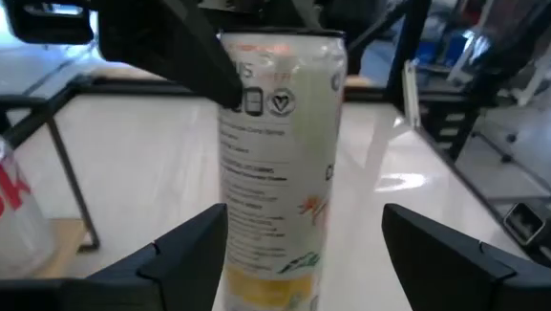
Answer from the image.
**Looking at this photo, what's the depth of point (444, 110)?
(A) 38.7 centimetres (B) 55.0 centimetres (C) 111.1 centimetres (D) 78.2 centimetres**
(D)

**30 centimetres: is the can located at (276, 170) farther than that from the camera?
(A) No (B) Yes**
(A)

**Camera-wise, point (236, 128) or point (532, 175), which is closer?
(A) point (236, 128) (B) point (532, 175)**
(A)

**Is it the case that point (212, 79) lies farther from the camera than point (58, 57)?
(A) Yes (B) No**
(B)

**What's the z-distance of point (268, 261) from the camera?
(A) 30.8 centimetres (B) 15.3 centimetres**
(B)

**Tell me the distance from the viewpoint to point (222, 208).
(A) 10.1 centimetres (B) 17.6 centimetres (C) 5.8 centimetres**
(A)

